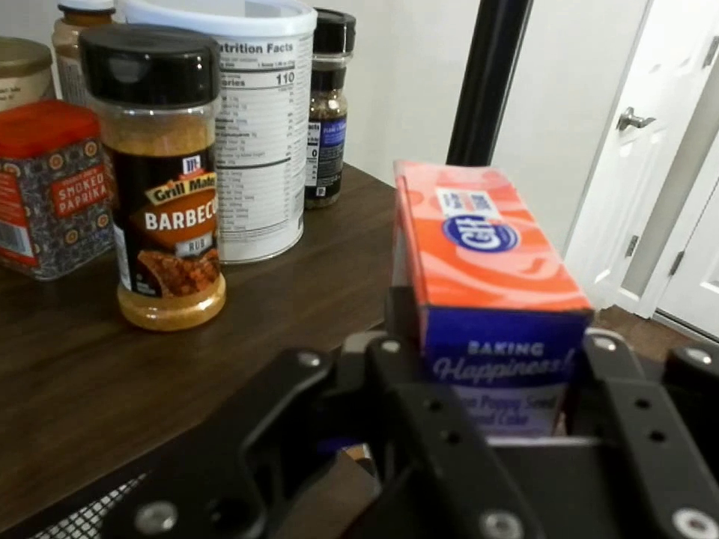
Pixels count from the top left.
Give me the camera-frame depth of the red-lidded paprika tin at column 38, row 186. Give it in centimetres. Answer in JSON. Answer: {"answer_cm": 27.6}
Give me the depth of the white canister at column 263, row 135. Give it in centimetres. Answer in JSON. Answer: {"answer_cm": 29.9}
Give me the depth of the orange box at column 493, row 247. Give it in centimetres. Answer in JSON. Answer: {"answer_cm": 13.9}
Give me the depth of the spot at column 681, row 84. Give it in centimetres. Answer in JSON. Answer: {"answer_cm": 169.8}
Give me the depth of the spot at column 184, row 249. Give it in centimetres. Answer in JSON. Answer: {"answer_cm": 26.3}
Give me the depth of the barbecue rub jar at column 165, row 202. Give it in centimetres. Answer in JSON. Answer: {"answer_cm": 24.4}
